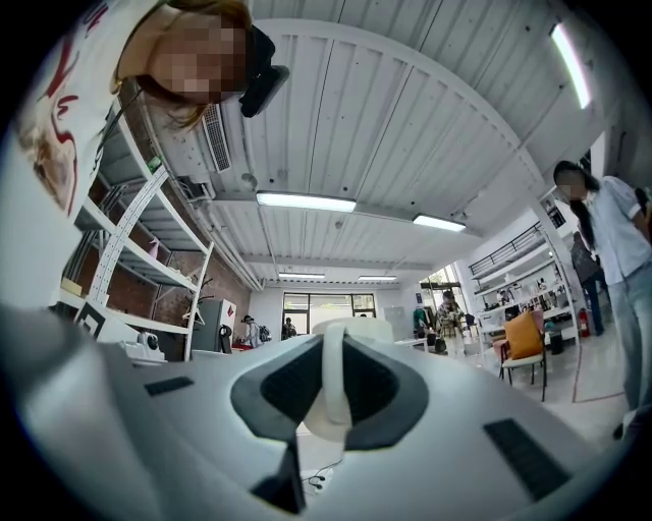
Query: Quick one: depth of the spot at 360,267 in centimeters?
Result: About 421 cm
Query: I'd like the distance from the camera to the spot at 334,247. Use centimeters.
Result: About 356 cm
Query: How far into the scene is the spot at 304,268, counting from the camera in centimeters?
Result: About 460 cm
Query: the depth at the spot at 214,143 in centimeters?
Result: About 112 cm
Query: Estimate how far from the lens the spot at 412,187 is. Use centimeters.
Result: About 208 cm
Query: Judge whether the spot at 295,261 lies more than 230 cm away from the camera. (yes/no)
Result: Yes
Query: How far does the spot at 410,140 lie from the point of view of this shot in centimeters?
Result: About 145 cm
Query: Say how far the spot at 410,140 is from the spot at 295,261. Use centimeters.
Result: About 339 cm
